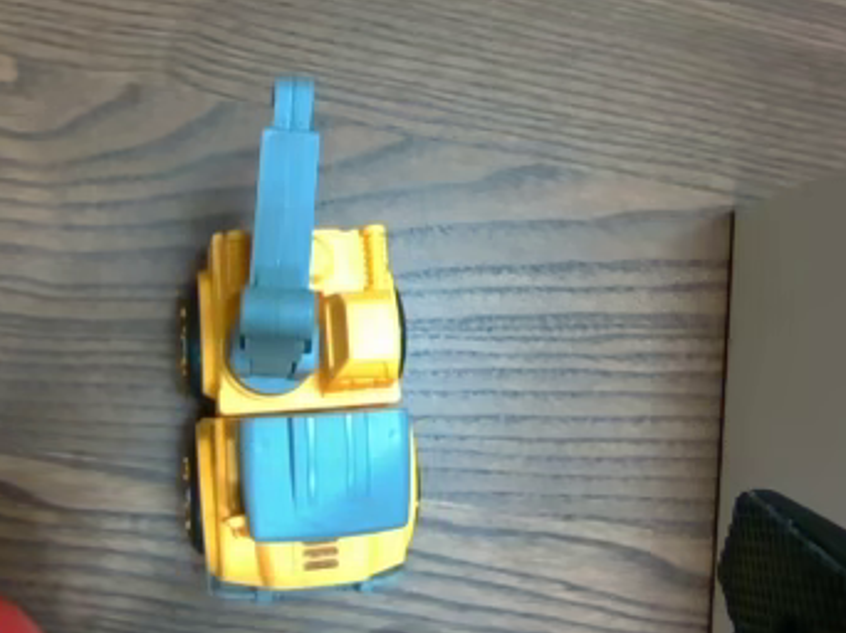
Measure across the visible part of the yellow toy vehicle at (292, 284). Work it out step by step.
Actual size ~ 12.6 cm
Edge pixels: (282, 80), (307, 586)
Size in the image = sqrt((307 - 282)**2 + (586 - 80)**2) = 507 px
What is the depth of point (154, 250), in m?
0.256
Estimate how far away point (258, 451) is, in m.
0.182
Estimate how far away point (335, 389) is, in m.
0.200
